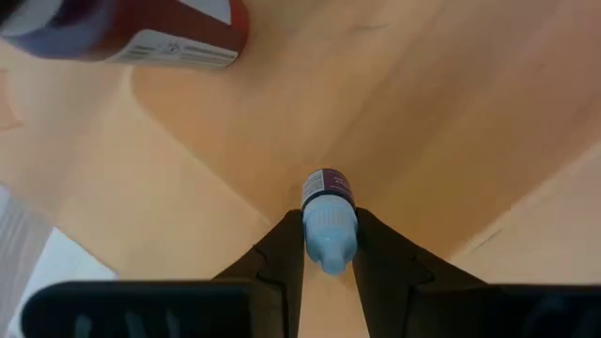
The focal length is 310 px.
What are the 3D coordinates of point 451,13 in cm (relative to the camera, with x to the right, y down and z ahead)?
(5.6, -6.0, 11.4)

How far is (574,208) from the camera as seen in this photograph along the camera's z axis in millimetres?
129

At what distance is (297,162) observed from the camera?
0.463ft

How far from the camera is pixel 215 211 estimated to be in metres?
0.155

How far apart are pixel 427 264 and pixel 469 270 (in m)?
0.100

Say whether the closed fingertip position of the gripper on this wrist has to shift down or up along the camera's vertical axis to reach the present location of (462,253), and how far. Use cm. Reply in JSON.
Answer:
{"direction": "down", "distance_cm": 1.9}

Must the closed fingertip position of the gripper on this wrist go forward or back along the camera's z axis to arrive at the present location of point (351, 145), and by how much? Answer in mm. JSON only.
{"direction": "forward", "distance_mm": 26}

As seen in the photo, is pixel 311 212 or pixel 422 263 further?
pixel 311 212

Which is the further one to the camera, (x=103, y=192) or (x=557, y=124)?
(x=103, y=192)

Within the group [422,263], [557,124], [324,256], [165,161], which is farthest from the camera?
[165,161]

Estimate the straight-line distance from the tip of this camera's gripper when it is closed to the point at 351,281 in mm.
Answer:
61

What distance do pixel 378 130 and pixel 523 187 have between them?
67mm

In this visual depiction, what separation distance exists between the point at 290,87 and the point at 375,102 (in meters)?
0.037

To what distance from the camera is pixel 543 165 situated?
12.6cm

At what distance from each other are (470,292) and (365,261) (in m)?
0.045

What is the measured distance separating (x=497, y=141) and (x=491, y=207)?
3.0cm

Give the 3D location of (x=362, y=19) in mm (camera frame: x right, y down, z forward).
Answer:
(23, -60, 119)

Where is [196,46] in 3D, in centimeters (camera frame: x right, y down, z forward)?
(-3.1, -3.6, 8.8)

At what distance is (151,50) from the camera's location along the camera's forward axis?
2.79 inches

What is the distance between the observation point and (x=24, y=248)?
18.4cm

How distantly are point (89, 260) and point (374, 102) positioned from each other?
184 millimetres

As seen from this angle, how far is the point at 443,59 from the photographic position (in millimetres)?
119

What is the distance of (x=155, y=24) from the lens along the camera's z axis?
0.212 ft

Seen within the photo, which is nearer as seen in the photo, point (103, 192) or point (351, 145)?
point (351, 145)

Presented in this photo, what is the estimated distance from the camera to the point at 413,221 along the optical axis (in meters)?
0.141

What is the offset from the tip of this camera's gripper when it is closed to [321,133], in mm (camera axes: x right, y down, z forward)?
(-2, -36, 26)

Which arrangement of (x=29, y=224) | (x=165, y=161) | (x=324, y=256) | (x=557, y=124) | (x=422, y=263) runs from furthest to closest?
1. (x=29, y=224)
2. (x=165, y=161)
3. (x=557, y=124)
4. (x=324, y=256)
5. (x=422, y=263)
